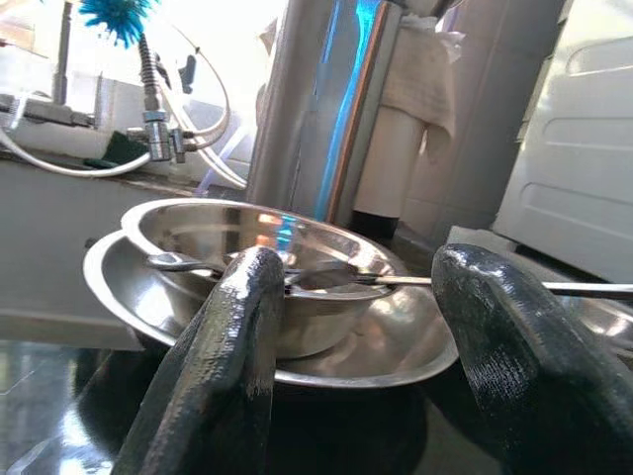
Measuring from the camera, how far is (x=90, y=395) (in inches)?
5.84

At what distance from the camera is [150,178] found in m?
0.572

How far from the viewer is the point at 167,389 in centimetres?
5.8

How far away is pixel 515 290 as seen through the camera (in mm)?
70

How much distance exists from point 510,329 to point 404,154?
0.504 metres

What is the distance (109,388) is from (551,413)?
0.510 ft

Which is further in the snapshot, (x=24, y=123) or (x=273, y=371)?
(x=24, y=123)

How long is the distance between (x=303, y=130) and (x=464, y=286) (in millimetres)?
312

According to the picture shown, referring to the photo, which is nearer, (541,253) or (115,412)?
(115,412)

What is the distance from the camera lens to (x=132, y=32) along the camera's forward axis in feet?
1.332

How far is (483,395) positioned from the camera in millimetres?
76

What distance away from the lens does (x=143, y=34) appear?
0.412 metres

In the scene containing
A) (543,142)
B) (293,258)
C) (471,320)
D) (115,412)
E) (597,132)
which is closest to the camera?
(471,320)

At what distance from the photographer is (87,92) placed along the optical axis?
0.548 m

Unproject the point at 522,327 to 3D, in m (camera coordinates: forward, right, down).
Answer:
(0.064, 0.034, 0.016)

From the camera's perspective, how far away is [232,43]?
621 millimetres

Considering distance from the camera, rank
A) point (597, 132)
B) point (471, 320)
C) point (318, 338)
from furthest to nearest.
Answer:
point (597, 132) > point (318, 338) > point (471, 320)

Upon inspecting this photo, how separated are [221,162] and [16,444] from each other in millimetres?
465

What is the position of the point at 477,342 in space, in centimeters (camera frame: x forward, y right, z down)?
(7.8, 3.2, 2.3)

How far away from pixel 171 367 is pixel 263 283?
25 mm

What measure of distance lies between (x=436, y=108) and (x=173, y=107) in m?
0.359

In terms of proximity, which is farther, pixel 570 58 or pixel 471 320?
pixel 570 58

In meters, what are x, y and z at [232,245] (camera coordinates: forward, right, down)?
(0.252, -0.053, 0.011)
